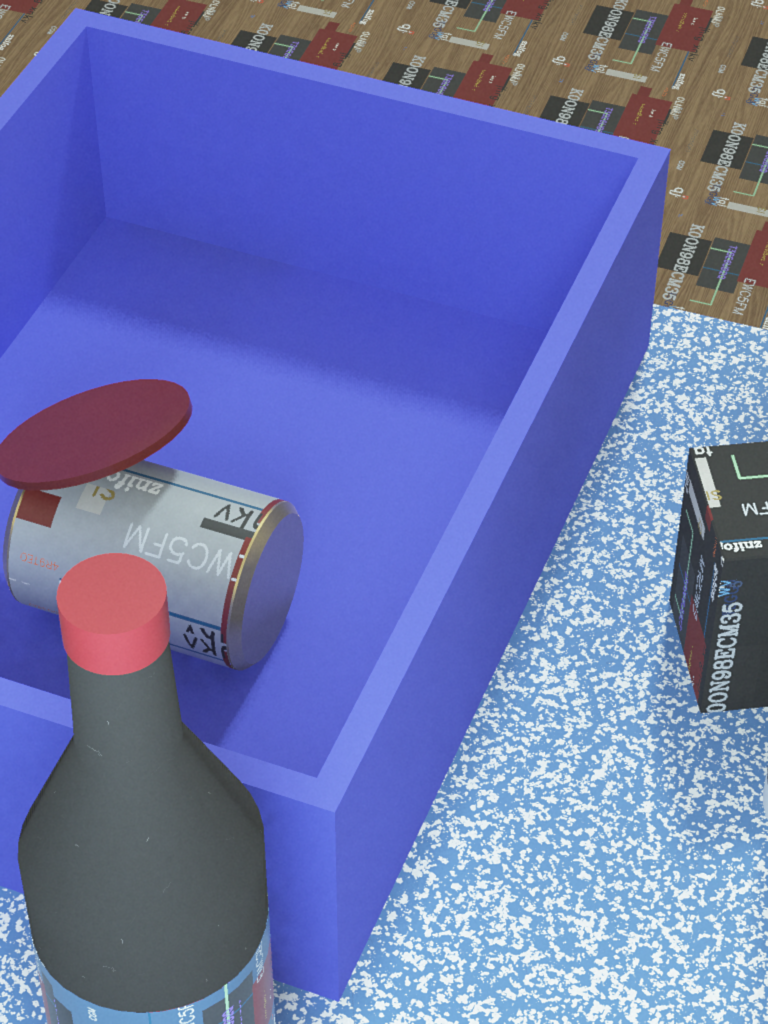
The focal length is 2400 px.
### How far does the camera sit from the can at 186,535?
98.3 centimeters

### what depth is the bottle at 141,832 at
69.8 centimeters

### Estimate the distance between the camera and the point at 395,582.
106.1 centimeters

### Note to self: check how much farther the point at 36,586 is from the camera than the point at 149,574.
34.6 centimeters

### Camera distance of the point at 79,50?
115.2 centimeters

### please estimate depth for the coaster at 94,434
100.4 centimeters

### How far does the camera sit from the point at 92,906?
71.0 centimeters

### Of the two, the point at 234,239 and the point at 739,284, which is closest to the camera?
the point at 234,239

